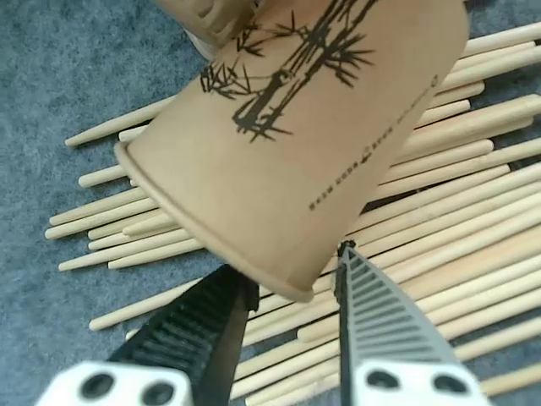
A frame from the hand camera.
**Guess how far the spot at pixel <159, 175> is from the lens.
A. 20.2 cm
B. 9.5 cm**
B. 9.5 cm

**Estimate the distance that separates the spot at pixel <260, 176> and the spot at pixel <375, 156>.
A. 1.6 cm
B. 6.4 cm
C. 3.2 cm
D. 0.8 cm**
C. 3.2 cm

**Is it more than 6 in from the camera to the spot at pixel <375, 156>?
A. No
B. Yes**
A. No

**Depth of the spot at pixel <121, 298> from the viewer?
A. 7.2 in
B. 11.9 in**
A. 7.2 in

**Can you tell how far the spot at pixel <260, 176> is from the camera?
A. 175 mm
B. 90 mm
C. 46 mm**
B. 90 mm

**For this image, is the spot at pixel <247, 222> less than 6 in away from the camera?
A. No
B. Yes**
B. Yes

